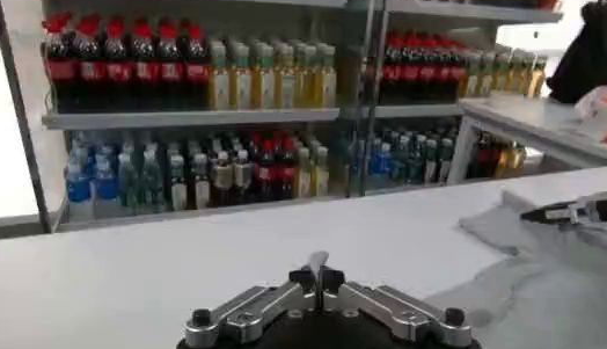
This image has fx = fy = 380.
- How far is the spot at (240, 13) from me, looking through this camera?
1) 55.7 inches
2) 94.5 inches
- 1
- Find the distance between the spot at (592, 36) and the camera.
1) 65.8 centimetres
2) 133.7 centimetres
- 2
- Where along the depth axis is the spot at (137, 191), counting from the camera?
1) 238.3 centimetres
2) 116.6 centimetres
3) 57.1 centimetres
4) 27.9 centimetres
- 2
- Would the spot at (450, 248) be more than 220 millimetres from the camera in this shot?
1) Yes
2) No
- 1
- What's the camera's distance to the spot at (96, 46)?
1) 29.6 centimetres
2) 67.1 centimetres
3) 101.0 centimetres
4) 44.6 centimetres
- 3
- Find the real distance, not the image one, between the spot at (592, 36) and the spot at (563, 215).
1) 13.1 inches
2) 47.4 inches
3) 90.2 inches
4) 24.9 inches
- 2
